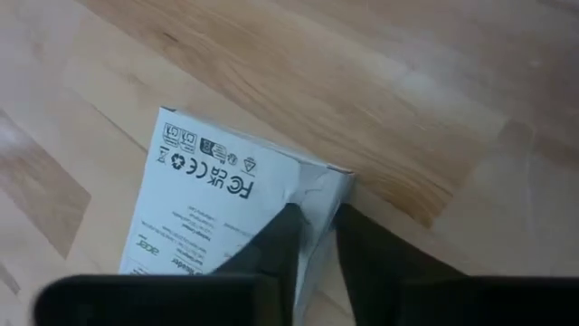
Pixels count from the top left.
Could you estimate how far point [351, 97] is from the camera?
I'd say 8.9 centimetres.
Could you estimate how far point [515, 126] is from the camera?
I'd say 7.7 centimetres.
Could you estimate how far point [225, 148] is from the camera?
I'd say 10.2 centimetres.
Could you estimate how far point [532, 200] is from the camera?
I'd say 7.4 centimetres.
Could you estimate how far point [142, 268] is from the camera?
I'd say 11.6 centimetres.
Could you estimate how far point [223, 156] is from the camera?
I'd say 10.3 centimetres.
